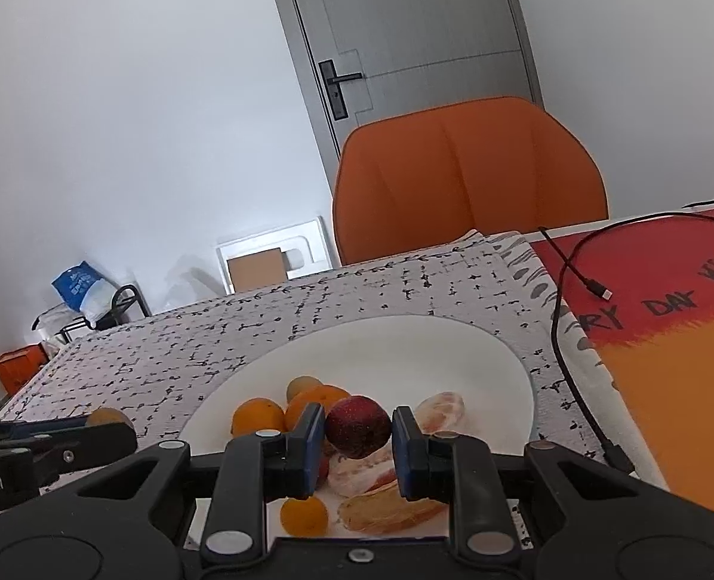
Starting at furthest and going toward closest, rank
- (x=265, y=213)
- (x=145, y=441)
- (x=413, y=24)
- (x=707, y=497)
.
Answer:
(x=265, y=213) → (x=413, y=24) → (x=145, y=441) → (x=707, y=497)

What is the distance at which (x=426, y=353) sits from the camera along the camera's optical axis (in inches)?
11.33

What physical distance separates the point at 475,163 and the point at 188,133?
4.435 ft

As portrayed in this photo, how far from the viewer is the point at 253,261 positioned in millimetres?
1815

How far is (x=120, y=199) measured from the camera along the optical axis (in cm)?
179.9

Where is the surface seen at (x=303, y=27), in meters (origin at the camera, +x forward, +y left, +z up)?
(1.475, 0.204, 1.001)

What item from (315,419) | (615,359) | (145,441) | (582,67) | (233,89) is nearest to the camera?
(315,419)

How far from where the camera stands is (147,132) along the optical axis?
1.674 meters

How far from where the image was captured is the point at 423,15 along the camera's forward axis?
143.8cm

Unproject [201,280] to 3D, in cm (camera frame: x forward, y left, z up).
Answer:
(188.8, 68.6, 4.7)

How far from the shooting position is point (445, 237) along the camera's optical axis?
0.765 metres

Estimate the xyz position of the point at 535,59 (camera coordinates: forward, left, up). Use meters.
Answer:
(1.456, -0.681, 0.897)

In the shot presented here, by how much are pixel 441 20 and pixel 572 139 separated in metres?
1.063

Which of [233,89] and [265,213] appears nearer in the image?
[233,89]

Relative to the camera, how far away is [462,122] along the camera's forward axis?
30.31 inches

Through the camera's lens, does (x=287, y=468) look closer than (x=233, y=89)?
Yes

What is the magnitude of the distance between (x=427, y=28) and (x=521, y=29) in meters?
0.369

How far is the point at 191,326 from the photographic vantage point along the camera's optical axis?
513 mm

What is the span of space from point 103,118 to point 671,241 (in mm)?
2060

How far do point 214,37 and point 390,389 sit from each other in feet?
5.673

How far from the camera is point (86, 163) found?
5.681 ft

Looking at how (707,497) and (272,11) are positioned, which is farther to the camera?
(272,11)

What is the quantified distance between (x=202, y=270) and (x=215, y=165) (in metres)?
0.478
